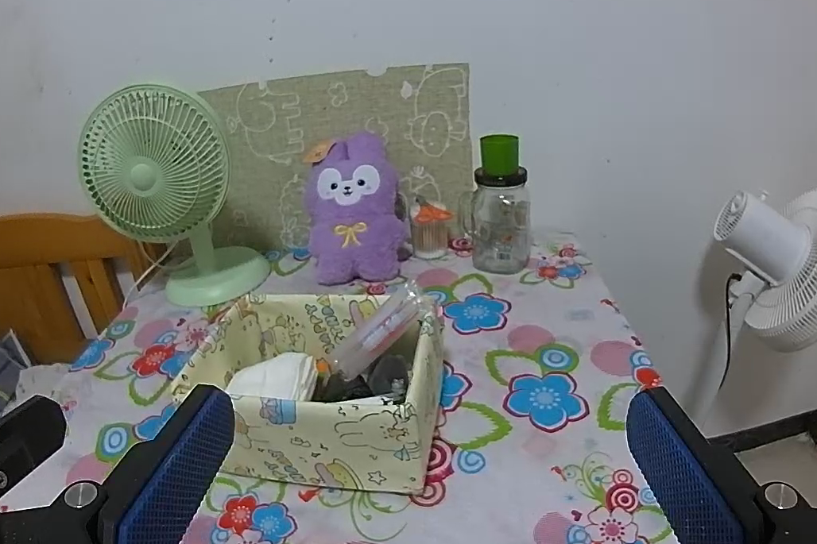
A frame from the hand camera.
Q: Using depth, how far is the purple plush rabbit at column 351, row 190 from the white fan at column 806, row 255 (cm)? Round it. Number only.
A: 71
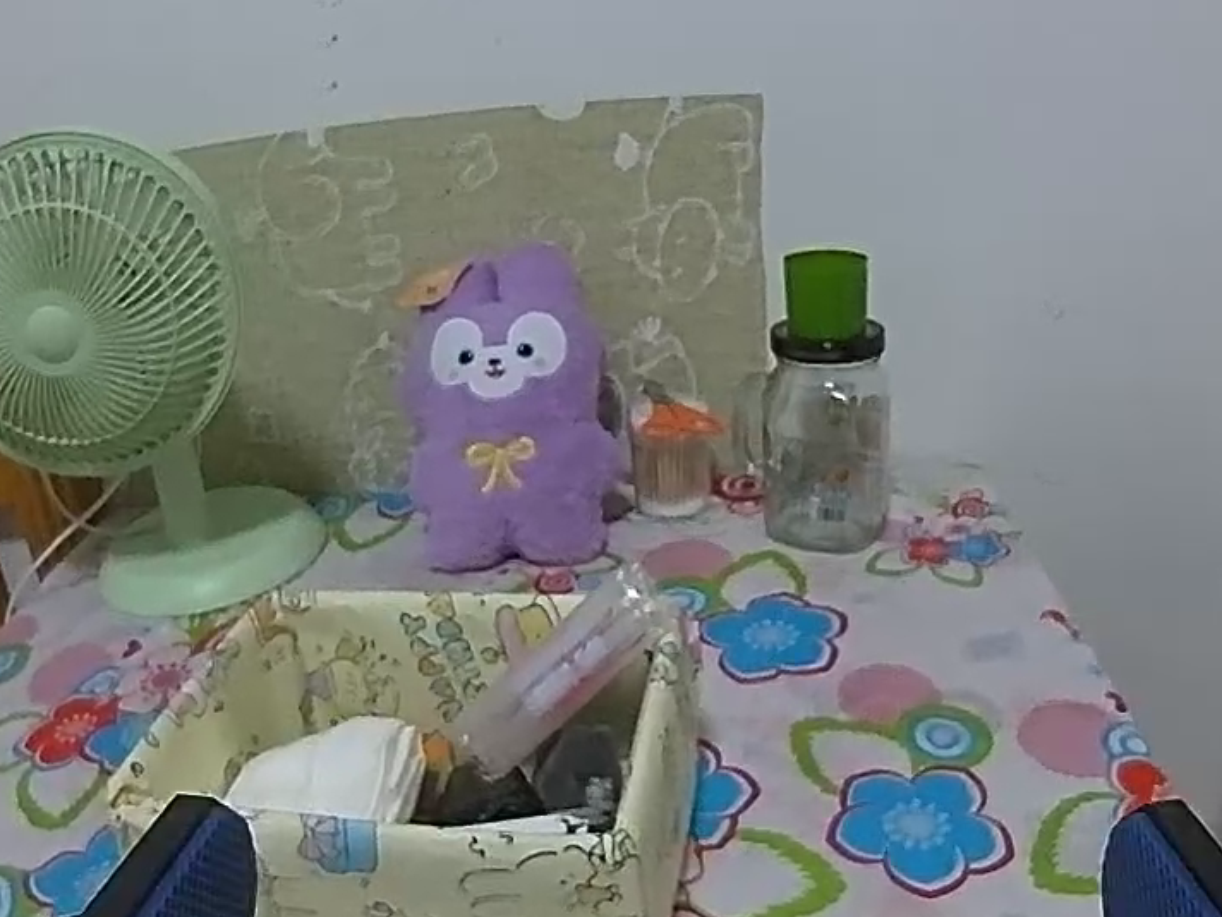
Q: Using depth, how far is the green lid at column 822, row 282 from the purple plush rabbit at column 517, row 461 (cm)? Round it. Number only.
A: 22
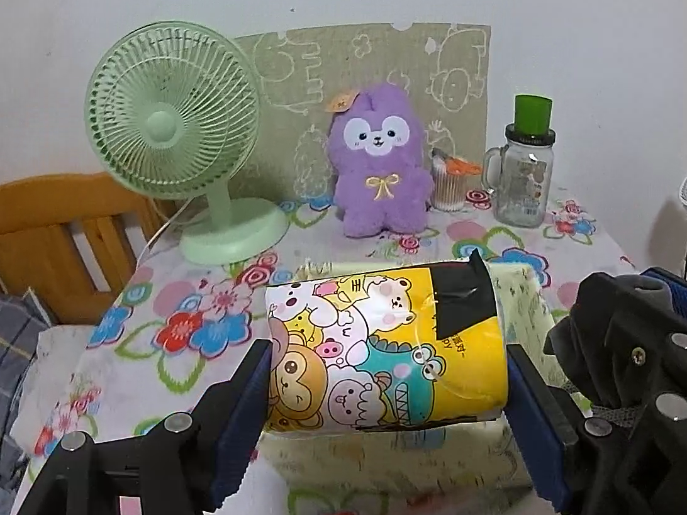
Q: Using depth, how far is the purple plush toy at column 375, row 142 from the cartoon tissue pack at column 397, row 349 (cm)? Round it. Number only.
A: 44
